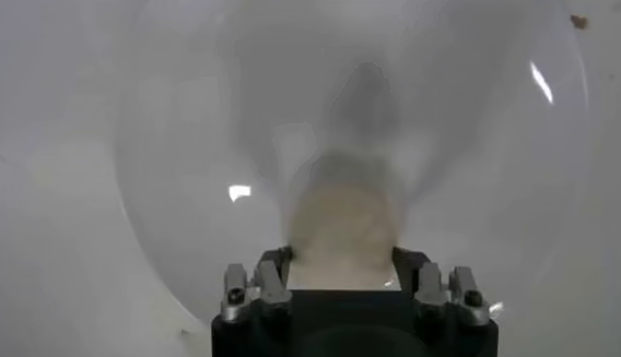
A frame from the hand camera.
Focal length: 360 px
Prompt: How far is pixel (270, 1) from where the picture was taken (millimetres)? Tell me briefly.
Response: Measured from the camera, pixel (270, 1) is 225 millimetres away.

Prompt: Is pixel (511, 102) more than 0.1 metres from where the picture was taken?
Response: Yep.

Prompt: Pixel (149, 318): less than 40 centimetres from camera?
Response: Yep.

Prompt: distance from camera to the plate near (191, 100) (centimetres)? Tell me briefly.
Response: The estimated depth of the plate near (191, 100) from the camera is 23.6 centimetres.

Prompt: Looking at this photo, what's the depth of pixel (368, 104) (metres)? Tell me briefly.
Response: Pixel (368, 104) appears at a camera distance of 0.239 metres.

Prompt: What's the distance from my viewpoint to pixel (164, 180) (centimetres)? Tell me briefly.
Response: Seen from the camera, pixel (164, 180) lies at a depth of 24.5 centimetres.

